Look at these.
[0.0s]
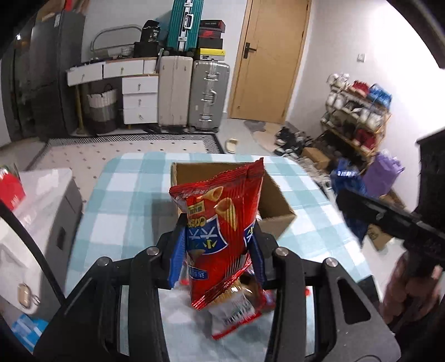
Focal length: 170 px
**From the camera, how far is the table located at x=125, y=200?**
about 0.45 metres

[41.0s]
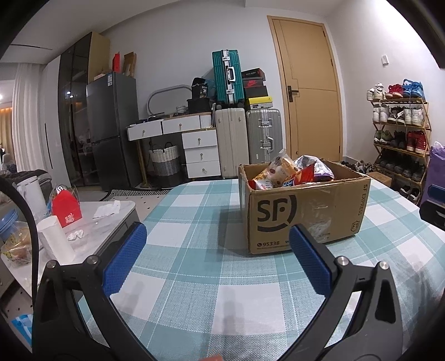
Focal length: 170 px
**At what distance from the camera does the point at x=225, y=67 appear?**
about 1.70 metres

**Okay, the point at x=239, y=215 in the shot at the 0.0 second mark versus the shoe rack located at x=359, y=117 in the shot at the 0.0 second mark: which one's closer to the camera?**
the point at x=239, y=215 in the shot at the 0.0 second mark

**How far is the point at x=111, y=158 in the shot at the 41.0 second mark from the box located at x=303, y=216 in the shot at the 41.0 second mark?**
about 2.57 metres

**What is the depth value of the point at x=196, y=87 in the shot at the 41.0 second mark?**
about 1.85 metres

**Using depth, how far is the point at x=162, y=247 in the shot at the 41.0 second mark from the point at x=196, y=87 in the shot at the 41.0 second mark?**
about 1.95 metres

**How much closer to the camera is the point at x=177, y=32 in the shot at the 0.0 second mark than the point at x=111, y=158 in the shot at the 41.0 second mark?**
0.84 metres

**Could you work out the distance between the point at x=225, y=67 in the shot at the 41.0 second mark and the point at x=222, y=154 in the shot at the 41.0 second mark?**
about 1.06 metres

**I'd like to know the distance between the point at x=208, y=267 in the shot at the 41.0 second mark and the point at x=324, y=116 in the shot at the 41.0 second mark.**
about 2.85 metres

